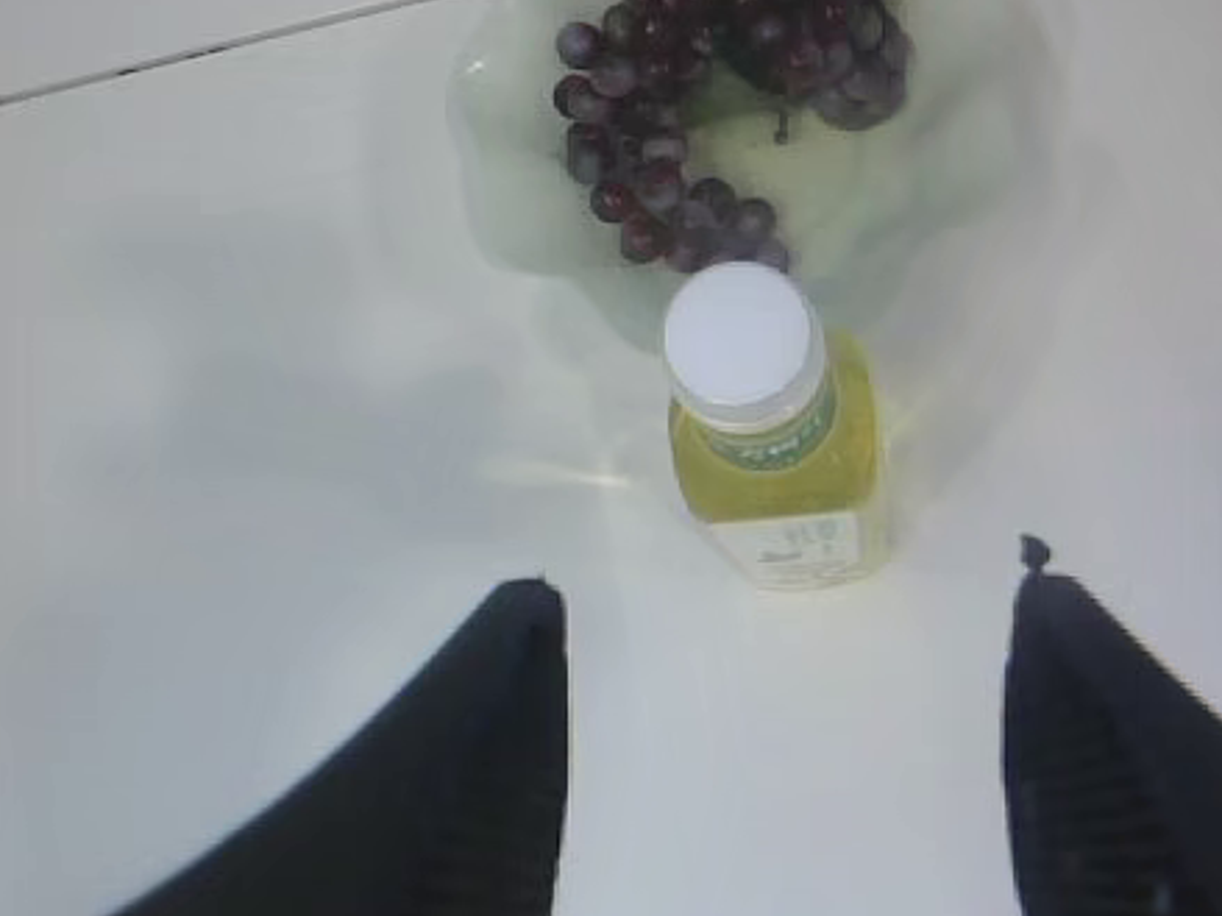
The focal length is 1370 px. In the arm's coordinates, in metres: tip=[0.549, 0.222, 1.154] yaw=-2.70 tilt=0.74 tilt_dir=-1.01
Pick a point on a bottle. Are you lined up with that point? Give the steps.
Bottle: pixel (772, 410)
Spot straight below the gripper: (889, 805)
Offset right in the image ≈ -0.022 m
Offset up in the image ≈ 0.086 m
Image right, in the arm's axes = (cos(yaw), sin(yaw)) = (cos(-2.70), sin(-2.70)) = (-0.904, -0.427)
Image up, in the arm's axes = (-sin(yaw), cos(yaw)) = (0.427, -0.904)
Move = offset right · image right + offset up · image up = -0.022 · (-0.904, -0.427) + 0.086 · (0.427, -0.904) = (0.057, -0.068) m
Goal = tip + move = (0.549, 0.222) + (0.057, -0.068) = (0.606, 0.154) m
Distance to move = √(0.057² + (-0.068)²) = 0.089 m
Lined up (within 0.02 m)? 0.089 ≥ 0.02, so no
